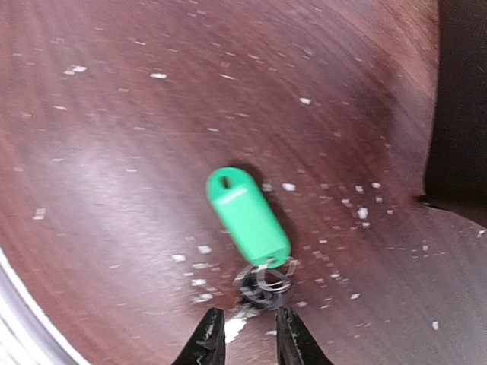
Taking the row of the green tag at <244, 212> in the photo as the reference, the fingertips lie below it.
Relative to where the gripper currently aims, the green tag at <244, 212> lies 0.1in to the left and 1.2in up.
